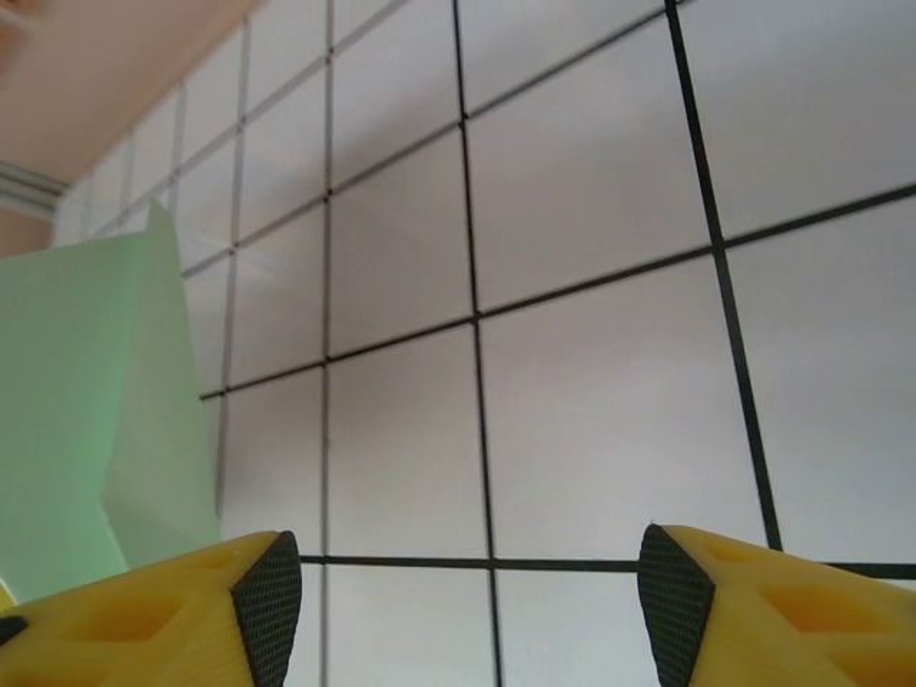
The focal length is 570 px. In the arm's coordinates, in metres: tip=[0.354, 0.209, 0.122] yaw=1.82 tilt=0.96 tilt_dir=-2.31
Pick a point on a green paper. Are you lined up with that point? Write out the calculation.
Green paper: pixel (112, 371)
Going straight down, the gripper lands at: (689, 535)
Error right in the picture ≈ -0.113 m
Error up in the picture ≈ 0.048 m
Picture right, in the arm's axes = (cos(yaw), sin(yaw)) = (cos(1.82), sin(1.82)) = (-0.247, 0.969)
Picture up, in the arm's axes = (-sin(yaw), cos(yaw)) = (-0.969, -0.247)
Move = error right × picture right + error up × picture up = -0.113 × (-0.247, 0.969) + 0.048 × (-0.969, -0.247) = (-0.019, -0.121) m
Target = tip + move = (0.354, 0.209) + (-0.019, -0.121) = (0.335, 0.088) m
Length of the move = √((-0.019)² + (-0.121)²) = 0.122 m
Lined up (within 0.02 m)? 0.122 ≥ 0.02, so no
